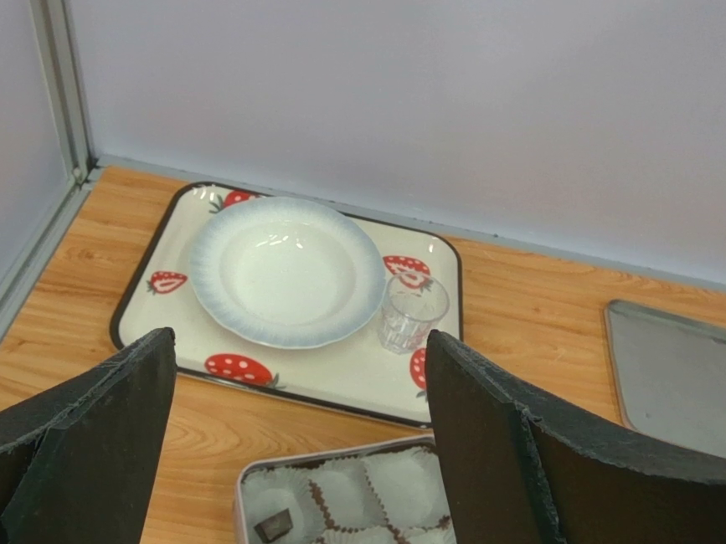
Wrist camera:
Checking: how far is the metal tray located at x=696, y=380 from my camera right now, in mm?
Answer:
659 millimetres
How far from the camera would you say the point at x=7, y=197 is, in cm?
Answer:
54.6 centimetres
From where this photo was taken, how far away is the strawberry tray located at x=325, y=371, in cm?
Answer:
54.3 centimetres
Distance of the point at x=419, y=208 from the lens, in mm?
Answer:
730 millimetres
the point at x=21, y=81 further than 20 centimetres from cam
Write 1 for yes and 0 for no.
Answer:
1
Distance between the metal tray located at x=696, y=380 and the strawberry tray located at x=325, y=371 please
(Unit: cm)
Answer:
43.2 centimetres
